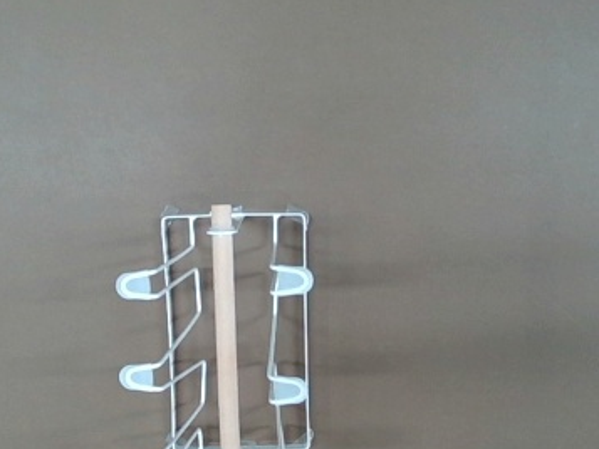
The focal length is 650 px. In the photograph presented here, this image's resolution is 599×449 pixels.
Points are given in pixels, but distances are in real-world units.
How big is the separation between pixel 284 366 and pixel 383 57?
29.7 cm

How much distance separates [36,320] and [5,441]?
0.128 metres

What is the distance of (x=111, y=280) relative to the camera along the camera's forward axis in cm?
60.3

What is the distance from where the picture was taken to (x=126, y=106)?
59.5 centimetres

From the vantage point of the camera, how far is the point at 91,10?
589 millimetres

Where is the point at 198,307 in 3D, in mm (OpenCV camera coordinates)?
(-95, 79, 606)

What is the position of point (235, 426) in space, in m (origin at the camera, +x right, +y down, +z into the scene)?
(-0.044, 0.140, 0.438)

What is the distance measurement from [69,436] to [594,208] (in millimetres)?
544

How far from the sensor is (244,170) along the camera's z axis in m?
0.603

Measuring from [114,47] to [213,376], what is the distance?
1.040ft

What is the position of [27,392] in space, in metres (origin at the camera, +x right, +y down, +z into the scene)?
(-0.265, 0.164, 0.605)

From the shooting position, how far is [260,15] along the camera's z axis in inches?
23.45

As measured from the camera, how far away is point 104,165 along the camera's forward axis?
59.7 cm

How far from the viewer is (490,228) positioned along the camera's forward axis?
2.021ft

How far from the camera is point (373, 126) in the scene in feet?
1.987

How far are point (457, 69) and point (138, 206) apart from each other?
12.38 inches

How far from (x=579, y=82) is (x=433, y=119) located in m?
0.134

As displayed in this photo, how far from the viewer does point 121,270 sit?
60.4 cm
